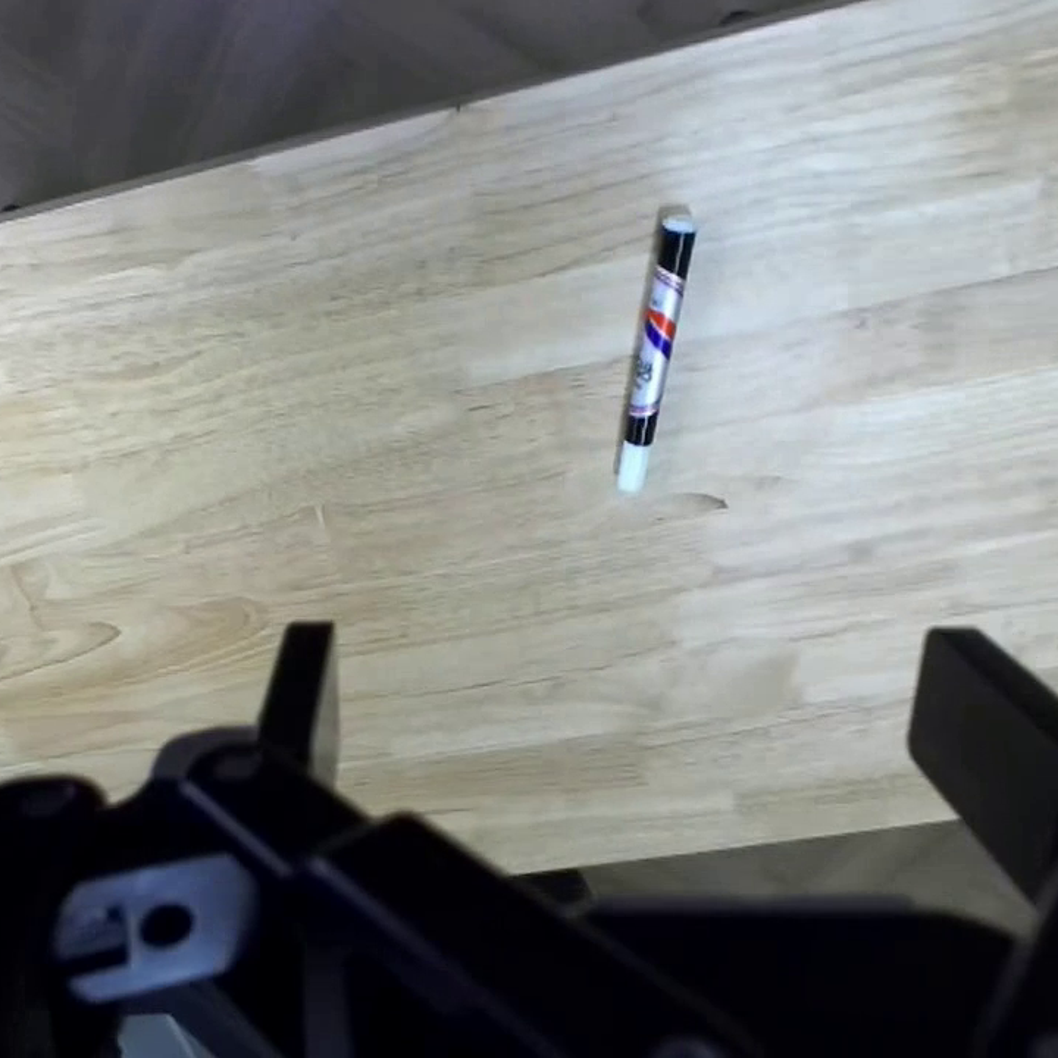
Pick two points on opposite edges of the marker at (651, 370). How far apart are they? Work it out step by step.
True size ≈ 14.9 cm
Endpoints: (628, 493), (681, 211)
Size in the image = √((681 - 628)² + (493 - 211)²) = 287 px
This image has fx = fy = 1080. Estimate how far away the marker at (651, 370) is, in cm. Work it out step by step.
Distance from the camera = focal length · true size / size in the image = 1080 · 14.9 / 287 = 56.1 cm
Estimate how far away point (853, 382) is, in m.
0.55
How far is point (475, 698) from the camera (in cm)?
68.1
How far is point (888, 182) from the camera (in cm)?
50.0
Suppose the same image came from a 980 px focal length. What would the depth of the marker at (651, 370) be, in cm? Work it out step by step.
Distance from the camera = focal length · true size / size in the image = 980 · 14.9 / 287 = 50.9 cm
